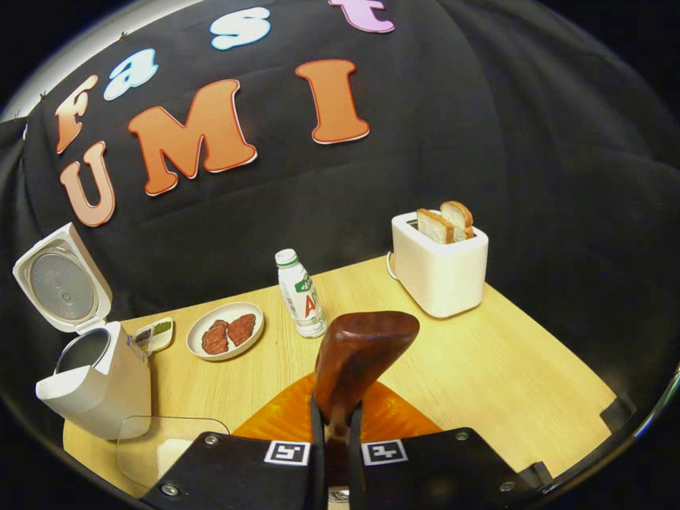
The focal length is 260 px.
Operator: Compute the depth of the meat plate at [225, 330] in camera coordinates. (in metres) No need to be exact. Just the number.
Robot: 0.53
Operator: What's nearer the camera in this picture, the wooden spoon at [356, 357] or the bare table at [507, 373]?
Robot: wooden spoon
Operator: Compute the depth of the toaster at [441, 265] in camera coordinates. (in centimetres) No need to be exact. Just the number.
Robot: 39
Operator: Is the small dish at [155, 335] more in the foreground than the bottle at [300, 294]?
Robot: No
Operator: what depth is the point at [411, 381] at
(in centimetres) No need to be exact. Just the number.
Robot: 33
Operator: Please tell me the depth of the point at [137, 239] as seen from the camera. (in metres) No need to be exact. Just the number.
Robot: 0.63
